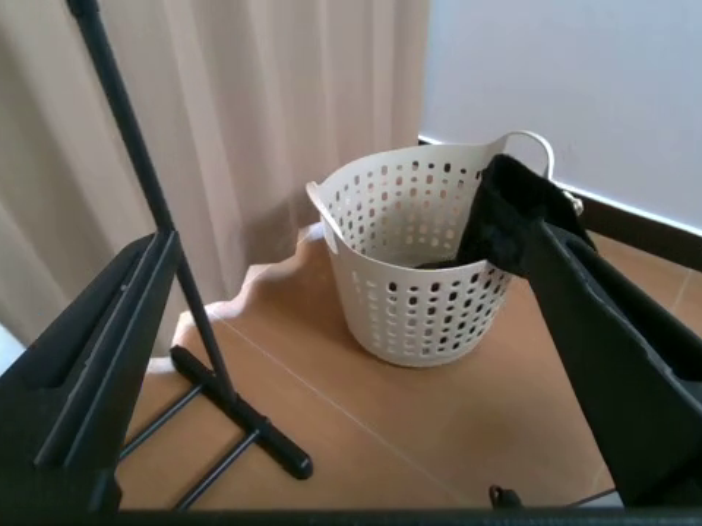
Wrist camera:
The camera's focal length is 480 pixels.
Input: So is the point at <379, 103> further from the camera than 0.8 meters, would you say? Reply YES or NO.
Output: YES
Input: So is the point at <457, 51> further from the camera than 1 meter, would you say? Reply YES or NO.
Output: YES
Input: So is the point at <433, 54> further from the camera than 2 meters, would you say? Reply YES or NO.
Output: NO
Input: So is the point at <230, 161> further from the camera than 2 meters, would you say? Reply YES or NO.
Output: NO
Input: So is the point at <575, 189> further from the camera than 2 meters, would you say? Reply YES or NO.
Output: NO
